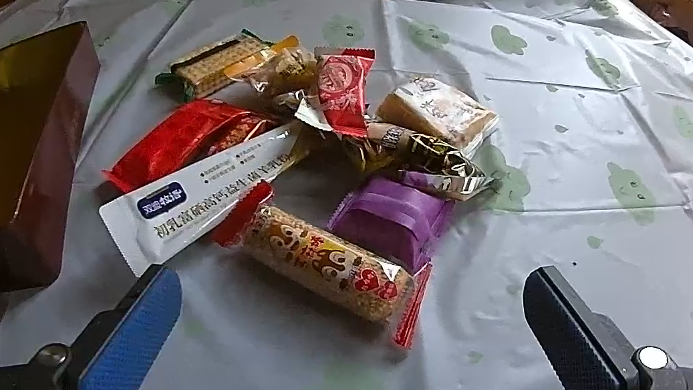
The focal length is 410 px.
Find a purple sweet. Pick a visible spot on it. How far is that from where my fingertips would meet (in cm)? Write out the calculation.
Where the fingertips would meet: pixel (353, 259), depth ≈ 12.9 cm
Purple sweet: pixel (386, 217), depth ≈ 22.0 cm
Forward = object depth - fingertip depth = 22.0 - 12.9 = 9.1 cm
Right of the fingertips ≈ 1.8 cm
Down from the fingertips ≈ 0.2 cm
Straight-line distance = √(forward² + right² + down²) = √(9.1² + 1.8² + 0.2²) = 9.3 cm
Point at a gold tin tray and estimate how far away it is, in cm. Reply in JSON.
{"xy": [19, 130], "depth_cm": 29.3}
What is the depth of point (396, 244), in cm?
21.8
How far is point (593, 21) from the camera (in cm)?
62.5
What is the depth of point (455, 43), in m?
0.428
